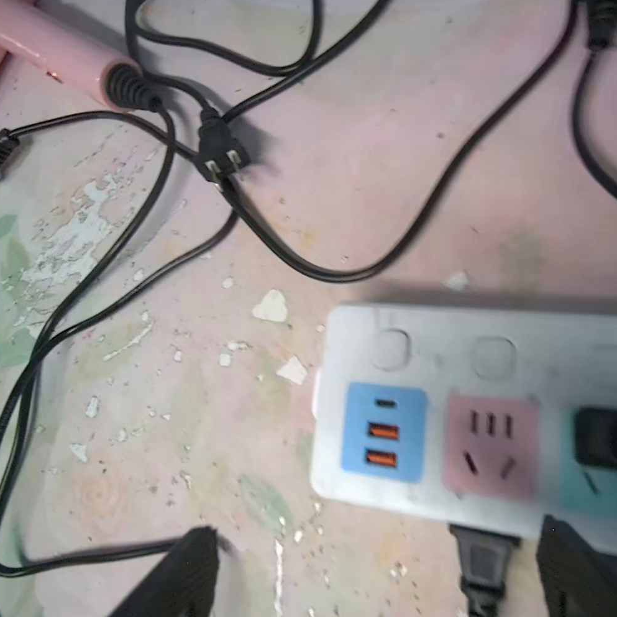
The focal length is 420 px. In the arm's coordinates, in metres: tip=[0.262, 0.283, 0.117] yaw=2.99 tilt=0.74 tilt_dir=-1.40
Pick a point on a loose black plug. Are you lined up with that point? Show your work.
Loose black plug: pixel (219, 151)
Where the gripper would land if it went straight down: (416, 483)
Gap right in the picture ≈ -0.105 m
Gap up in the picture ≈ 0.151 m
Picture right, in the arm's axes = (cos(yaw), sin(yaw)) = (cos(2.99), sin(2.99)) = (-0.989, 0.151)
Picture up, in the arm's axes = (-sin(yaw), cos(yaw)) = (-0.151, -0.989)
Move = gap right * picture right + gap up * picture up = -0.105 * (-0.989, 0.151) + 0.151 * (-0.151, -0.989) = (0.081, -0.165) m
New position = tip + move = (0.262, 0.283) + (0.081, -0.165) = (0.343, 0.118) m
Length of the move = sqrt(0.081^2 + (-0.165)^2) = 0.184 m
Lined up (within 0.02 m)? 0.184 >= 0.02, so no
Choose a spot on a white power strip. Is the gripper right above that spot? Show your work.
White power strip: pixel (410, 362)
Where the gripper would land if it went straight down: (416, 483)
Gap right in the picture ≈ -0.002 m
Gap up in the picture ≈ 0.043 m
Picture right, in the arm's axes = (cos(yaw), sin(yaw)) = (cos(2.99), sin(2.99)) = (-0.989, 0.151)
Picture up, in the arm's axes = (-sin(yaw), cos(yaw)) = (-0.151, -0.989)
Move = gap right * picture right + gap up * picture up = -0.002 * (-0.989, 0.151) + 0.043 * (-0.151, -0.989) = (-0.005, -0.043) m
New position = tip + move = (0.262, 0.283) + (-0.005, -0.043) = (0.257, 0.240) m
Length of the move = sqrt((-0.005)^2 + (-0.043)^2) = 0.043 m
Lined up (within 0.02 m)? 0.043 >= 0.02, so no
